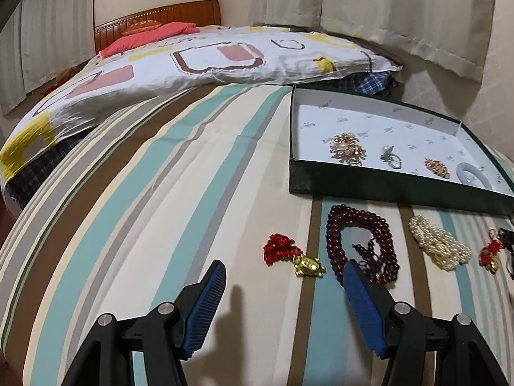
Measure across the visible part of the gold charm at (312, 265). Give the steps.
True span ≈ 1.9 cm
Endpoints: (294, 265), (323, 266)
Span in the image = √((323 − 294)² + (266 − 265)²) = 29 px
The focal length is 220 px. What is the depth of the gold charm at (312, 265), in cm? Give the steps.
Depth = focal length × true span / span in the image = 220 × 1.9 / 29 = 14.4 cm
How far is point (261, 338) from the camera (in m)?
0.11
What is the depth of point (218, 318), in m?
0.12
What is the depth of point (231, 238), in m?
0.16
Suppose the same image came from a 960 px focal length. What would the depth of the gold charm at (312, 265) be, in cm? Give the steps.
Depth = focal length × true span / span in the image = 960 × 1.9 / 29 = 62.9 cm
